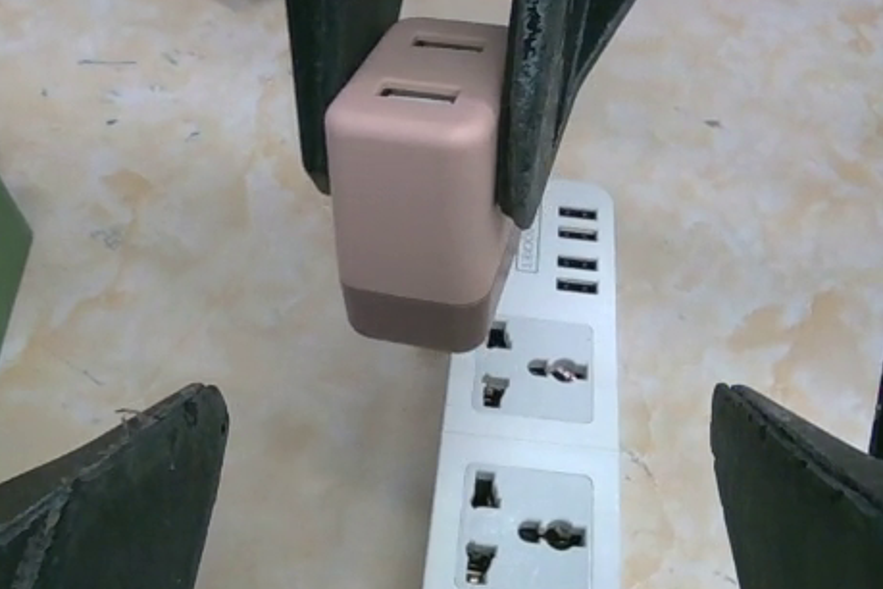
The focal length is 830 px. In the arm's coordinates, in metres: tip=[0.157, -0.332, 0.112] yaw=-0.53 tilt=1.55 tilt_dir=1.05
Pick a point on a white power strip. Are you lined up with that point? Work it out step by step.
White power strip: pixel (522, 563)
Going straight down, the gripper lands at: (455, 558)
Gap right in the picture ~ 0.015 m
Gap up in the picture ~ 0.000 m
Picture right, in the arm's axes = (cos(yaw), sin(yaw)) = (cos(-0.53), sin(-0.53)) = (0.863, -0.506)
Picture up, in the arm's axes = (-sin(yaw), cos(yaw)) = (0.506, 0.863)
Move = gap right * picture right + gap up * picture up = 0.015 * (0.863, -0.506) + 0.000 * (0.506, 0.863) = (0.013, -0.008) m
Target = tip + move = (0.157, -0.332) + (0.013, -0.008) = (0.170, -0.340) m
Length of the move = sqrt(0.013**2 + (-0.008)**2) = 0.015 m
Lined up (within 0.02 m)? 0.015 < 0.02, so yes
